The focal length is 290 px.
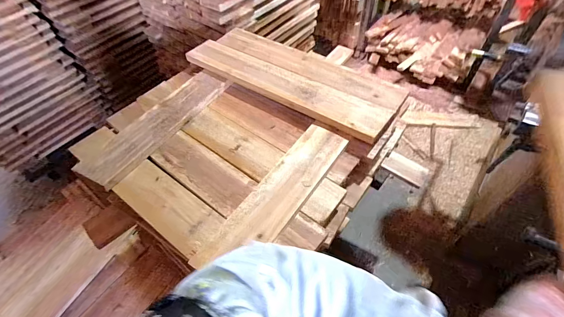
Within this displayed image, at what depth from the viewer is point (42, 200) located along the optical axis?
1712 mm

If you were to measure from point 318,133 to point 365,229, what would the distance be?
951mm

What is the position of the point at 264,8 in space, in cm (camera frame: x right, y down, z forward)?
(-5.7, -48.4, 94.2)

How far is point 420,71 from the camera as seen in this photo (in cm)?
167.7

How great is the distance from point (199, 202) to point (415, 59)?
5.219 ft

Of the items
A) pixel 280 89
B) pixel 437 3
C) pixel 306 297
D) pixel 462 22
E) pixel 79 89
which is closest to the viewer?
pixel 306 297

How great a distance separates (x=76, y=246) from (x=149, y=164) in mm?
881

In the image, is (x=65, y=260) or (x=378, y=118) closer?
(x=378, y=118)

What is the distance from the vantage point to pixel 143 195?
1.665 ft

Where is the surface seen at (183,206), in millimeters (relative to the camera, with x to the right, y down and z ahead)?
(-165, 81, 490)

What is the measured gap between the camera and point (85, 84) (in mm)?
1343

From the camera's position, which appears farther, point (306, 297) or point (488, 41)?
point (488, 41)

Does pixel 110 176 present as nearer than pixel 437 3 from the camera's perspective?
Yes

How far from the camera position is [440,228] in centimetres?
135.1

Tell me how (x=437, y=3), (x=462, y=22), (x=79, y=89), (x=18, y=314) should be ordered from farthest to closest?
(x=462, y=22)
(x=437, y=3)
(x=79, y=89)
(x=18, y=314)

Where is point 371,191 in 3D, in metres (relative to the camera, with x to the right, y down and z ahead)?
(0.451, 0.168, 1.472)

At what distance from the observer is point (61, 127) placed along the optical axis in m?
1.544

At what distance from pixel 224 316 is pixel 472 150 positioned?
177.6 cm

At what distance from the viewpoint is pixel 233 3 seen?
82.2cm

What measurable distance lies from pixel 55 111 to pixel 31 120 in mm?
103

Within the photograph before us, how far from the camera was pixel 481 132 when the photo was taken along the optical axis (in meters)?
1.666

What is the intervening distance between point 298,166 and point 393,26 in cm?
161.2

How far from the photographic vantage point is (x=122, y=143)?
552mm
